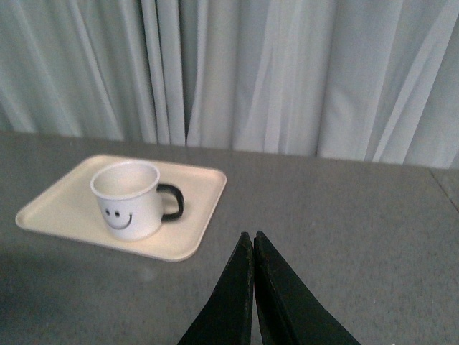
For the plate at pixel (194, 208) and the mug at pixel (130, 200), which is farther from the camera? the plate
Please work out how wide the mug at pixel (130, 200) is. around 99 mm
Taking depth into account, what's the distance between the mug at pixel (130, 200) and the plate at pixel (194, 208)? around 137 mm
